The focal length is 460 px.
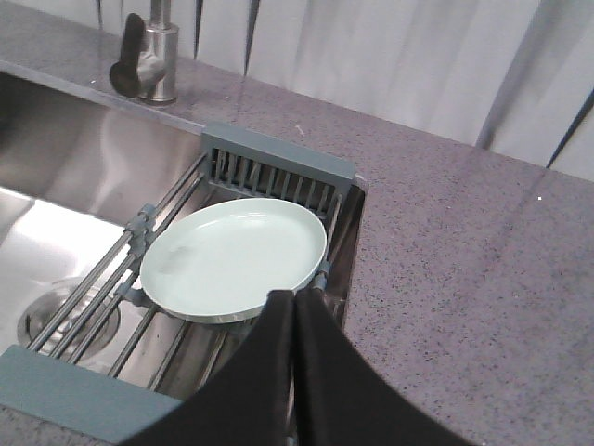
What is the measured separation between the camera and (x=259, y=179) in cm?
57.7

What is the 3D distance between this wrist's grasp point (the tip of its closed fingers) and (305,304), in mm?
17

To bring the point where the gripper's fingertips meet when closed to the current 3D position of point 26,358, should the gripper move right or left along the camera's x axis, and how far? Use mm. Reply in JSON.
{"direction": "left", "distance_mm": 171}

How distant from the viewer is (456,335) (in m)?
0.38

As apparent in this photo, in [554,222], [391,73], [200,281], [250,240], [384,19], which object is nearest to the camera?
[200,281]

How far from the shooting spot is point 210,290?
433mm

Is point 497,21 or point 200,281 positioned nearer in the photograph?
point 200,281

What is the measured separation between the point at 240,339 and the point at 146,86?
0.30 m

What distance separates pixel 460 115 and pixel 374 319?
1.299ft

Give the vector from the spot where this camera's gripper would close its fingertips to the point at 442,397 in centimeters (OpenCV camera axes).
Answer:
(10.1, 10.4, 21.1)

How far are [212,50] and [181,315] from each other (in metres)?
0.45

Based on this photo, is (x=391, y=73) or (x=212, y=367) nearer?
(x=212, y=367)

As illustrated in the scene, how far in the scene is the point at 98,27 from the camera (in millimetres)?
717

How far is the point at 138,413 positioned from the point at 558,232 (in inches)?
18.98

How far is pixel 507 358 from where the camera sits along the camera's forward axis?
37.3 centimetres

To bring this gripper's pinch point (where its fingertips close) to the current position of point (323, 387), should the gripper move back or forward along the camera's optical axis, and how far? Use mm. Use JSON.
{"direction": "back", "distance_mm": 46}

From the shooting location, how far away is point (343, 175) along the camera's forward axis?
0.55m

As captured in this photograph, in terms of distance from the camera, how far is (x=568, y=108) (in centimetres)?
62.0

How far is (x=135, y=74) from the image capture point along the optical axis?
51.1cm

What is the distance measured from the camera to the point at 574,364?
0.38m

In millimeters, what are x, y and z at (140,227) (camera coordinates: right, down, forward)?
(-147, 18, 431)

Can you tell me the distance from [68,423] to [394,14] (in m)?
0.57

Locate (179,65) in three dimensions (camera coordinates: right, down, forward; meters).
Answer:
(-0.177, -0.212, 0.690)

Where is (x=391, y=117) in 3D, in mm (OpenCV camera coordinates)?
(137, -135, 690)

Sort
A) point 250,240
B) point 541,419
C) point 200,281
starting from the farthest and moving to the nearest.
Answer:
point 250,240, point 200,281, point 541,419

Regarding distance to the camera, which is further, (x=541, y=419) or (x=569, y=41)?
(x=569, y=41)

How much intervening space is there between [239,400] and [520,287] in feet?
1.44
